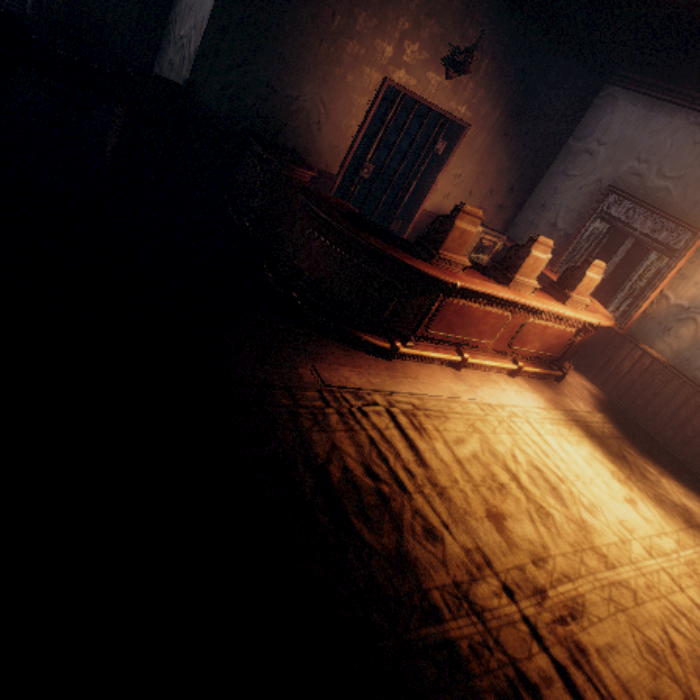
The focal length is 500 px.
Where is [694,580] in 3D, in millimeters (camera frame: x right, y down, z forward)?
(2742, 1806, 4303)

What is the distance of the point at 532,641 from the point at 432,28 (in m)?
6.32

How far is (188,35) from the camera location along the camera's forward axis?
535 cm

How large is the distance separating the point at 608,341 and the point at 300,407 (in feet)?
18.2

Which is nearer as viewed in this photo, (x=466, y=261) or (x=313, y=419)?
(x=313, y=419)

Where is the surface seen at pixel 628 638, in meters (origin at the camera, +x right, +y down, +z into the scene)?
(1.72, 1.75, 3.35)

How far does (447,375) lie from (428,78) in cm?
398

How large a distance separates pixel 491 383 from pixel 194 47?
492cm

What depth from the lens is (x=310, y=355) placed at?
4271mm

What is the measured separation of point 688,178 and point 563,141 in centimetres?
206

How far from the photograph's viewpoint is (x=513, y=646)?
9.32 feet

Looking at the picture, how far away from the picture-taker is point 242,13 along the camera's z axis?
16.2 feet

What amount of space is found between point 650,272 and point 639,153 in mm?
1818

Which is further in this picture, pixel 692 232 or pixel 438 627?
pixel 692 232

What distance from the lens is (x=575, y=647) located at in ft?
10.0

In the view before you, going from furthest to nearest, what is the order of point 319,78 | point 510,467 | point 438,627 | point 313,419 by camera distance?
point 319,78 > point 510,467 > point 313,419 > point 438,627

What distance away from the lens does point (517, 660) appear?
9.13ft

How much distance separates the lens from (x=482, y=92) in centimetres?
681

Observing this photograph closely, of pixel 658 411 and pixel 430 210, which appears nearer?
pixel 658 411

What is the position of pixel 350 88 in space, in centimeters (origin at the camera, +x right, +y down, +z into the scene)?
(1, -329, 596)

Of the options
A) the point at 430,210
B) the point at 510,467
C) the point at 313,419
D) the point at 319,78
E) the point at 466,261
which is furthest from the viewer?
the point at 430,210

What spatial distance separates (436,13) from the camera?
5800 mm

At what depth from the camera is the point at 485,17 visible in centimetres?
611
